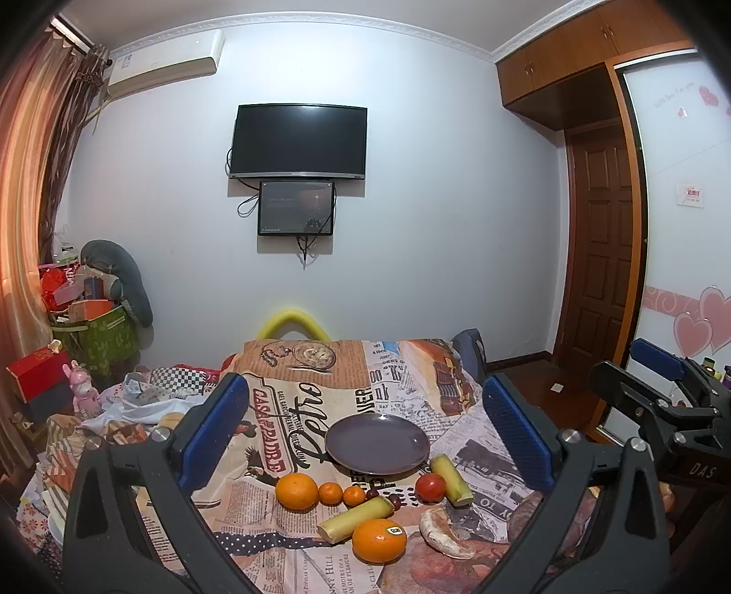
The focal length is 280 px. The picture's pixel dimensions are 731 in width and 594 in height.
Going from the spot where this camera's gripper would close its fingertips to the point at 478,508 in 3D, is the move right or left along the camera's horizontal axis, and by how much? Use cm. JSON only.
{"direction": "right", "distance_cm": 17.4}

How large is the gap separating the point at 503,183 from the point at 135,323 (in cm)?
258.6

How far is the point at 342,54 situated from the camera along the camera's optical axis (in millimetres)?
1275

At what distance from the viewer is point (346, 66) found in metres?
1.303

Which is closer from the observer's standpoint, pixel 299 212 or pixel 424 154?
pixel 299 212

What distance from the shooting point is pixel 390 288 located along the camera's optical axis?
164.4 cm

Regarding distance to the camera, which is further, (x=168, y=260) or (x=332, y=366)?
(x=168, y=260)

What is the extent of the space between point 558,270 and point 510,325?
0.680 metres

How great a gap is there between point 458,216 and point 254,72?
1575 mm

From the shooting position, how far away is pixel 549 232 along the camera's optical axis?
188.4cm

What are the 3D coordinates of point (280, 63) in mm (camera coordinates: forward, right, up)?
(1208, -517, 1398)

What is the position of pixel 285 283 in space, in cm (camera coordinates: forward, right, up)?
(149.6, -44.0, 6.1)

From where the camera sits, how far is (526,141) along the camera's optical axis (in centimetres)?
168.1

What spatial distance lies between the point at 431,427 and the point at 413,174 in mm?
1422

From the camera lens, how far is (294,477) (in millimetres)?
341

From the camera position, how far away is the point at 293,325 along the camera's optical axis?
1529mm

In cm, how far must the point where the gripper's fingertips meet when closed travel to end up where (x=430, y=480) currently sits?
33.9

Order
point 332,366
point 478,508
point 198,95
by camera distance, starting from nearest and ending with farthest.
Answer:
point 478,508
point 332,366
point 198,95

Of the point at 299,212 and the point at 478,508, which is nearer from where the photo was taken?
the point at 478,508

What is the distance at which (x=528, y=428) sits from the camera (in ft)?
0.252

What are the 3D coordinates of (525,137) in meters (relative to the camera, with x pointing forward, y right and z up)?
(1.674, 1.240, 1.223)

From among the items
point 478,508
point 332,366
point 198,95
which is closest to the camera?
point 478,508

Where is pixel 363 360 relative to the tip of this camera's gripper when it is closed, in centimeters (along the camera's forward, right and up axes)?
(68.1, -0.8, -16.0)

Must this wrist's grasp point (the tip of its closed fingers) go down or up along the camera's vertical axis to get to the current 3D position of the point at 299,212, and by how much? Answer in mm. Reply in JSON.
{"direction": "up", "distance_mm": 455}

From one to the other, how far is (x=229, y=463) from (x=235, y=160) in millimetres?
1384

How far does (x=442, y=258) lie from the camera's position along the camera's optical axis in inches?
66.48

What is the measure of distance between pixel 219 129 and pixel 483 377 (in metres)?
2.162
